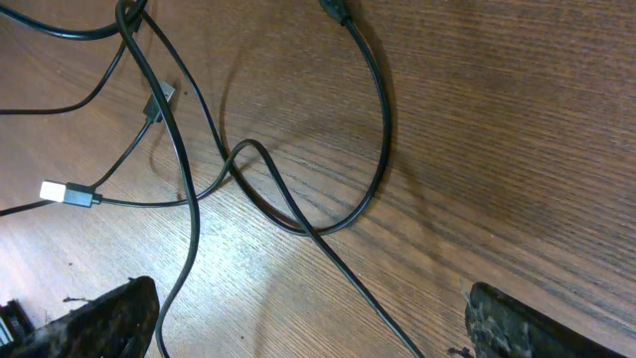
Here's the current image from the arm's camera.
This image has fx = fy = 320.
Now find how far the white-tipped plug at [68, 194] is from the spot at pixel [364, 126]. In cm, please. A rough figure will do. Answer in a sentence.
The white-tipped plug at [68, 194] lies at a distance from the spot at pixel [364, 126] of about 20 centimeters.
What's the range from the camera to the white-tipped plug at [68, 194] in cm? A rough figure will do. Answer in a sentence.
The distance between the lens and the white-tipped plug at [68, 194] is 22 centimeters.
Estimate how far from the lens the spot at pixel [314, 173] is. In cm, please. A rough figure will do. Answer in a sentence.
The picture puts the spot at pixel [314, 173] at a depth of 18 centimeters.
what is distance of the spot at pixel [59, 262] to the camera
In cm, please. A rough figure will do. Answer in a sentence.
By my estimate, the spot at pixel [59, 262] is 36 centimeters from the camera.
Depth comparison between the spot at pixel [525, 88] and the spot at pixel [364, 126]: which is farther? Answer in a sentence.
When the spot at pixel [525, 88] and the spot at pixel [364, 126] are compared by camera distance, the farther is the spot at pixel [364, 126].
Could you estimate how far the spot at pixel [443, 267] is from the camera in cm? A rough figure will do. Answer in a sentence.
The estimated depth of the spot at pixel [443, 267] from the camera is 14 centimeters.
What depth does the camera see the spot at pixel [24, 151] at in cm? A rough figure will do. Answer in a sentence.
Along the camera's viewing axis, the spot at pixel [24, 151] is 41 centimeters out.
